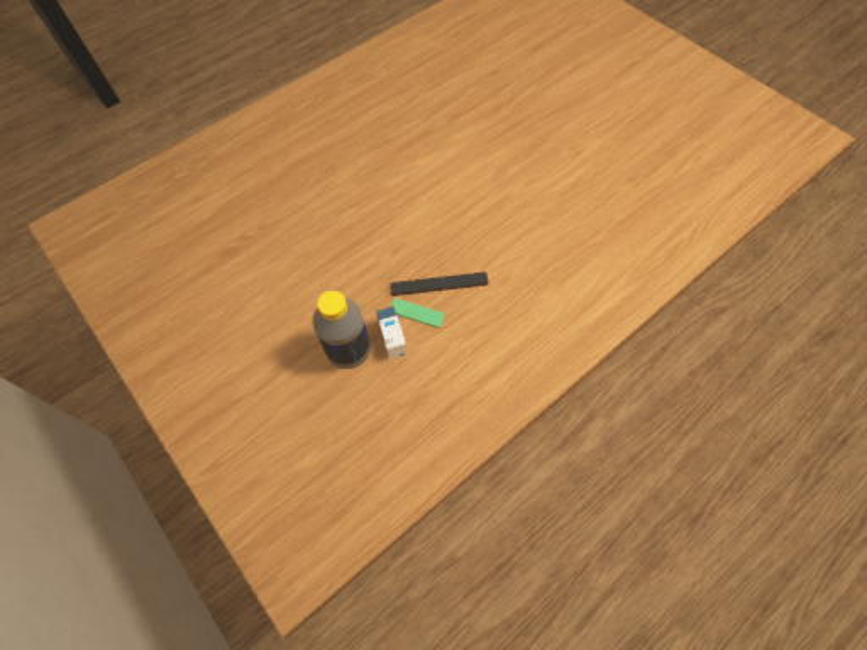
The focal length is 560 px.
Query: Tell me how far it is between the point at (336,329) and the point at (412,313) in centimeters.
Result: 13.6 centimetres
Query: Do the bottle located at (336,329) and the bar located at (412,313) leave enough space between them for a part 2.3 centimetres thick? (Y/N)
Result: Y
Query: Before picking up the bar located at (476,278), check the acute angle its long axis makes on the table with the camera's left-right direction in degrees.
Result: 7 deg
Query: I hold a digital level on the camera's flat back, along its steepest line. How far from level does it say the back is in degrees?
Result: 28 deg
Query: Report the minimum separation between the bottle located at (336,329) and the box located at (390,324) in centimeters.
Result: 1.7 centimetres
